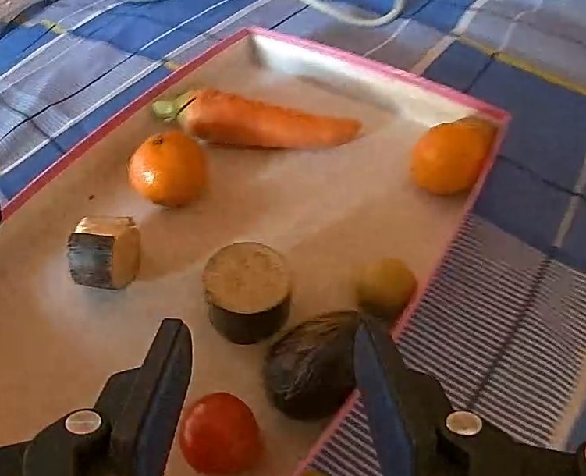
Q: closer to camera: the small yellow-green fruit at pixel (385, 282) or the red tomato at pixel (221, 432)?
(a) the small yellow-green fruit
(b) the red tomato
A: (b)
Q: Is the camera more than 10 centimetres away from the point at (257, 161)?
(a) Yes
(b) No
A: (a)
Q: Determine whether the dark round fruit at pixel (310, 364) or the carrot at pixel (274, 126) is closer to the camera.
(a) the carrot
(b) the dark round fruit
A: (b)
Q: What is the depth value of the upright wood round at pixel (244, 291)?
(a) 26.9 centimetres
(b) 18.1 centimetres
A: (b)
Q: Measured from the camera, is the point at (249, 368) farther than the point at (391, 129)?
(a) Yes
(b) No
A: (b)
Q: How much distance separates the camera from the point at (112, 295)?
(a) 11.3 centimetres
(b) 74.2 centimetres
(c) 21.2 centimetres
(d) 39.7 centimetres
A: (c)
Q: Which sits in front relative to the camera, the point at (513, 9) or the point at (301, 424)?
(a) the point at (301, 424)
(b) the point at (513, 9)
A: (a)
